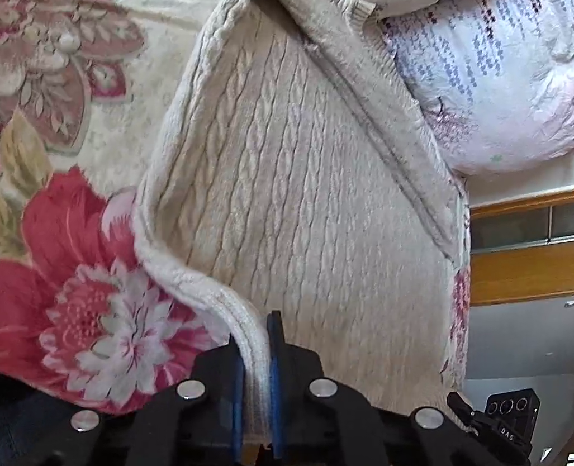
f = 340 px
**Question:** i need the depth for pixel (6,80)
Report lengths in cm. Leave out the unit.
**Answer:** 9

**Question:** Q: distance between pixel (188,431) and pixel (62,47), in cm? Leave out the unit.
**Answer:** 14

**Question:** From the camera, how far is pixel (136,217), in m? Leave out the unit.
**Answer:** 0.12

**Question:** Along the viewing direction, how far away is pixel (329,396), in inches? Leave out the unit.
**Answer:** 3

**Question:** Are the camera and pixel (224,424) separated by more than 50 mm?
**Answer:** Yes

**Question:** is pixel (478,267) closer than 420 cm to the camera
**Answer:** Yes

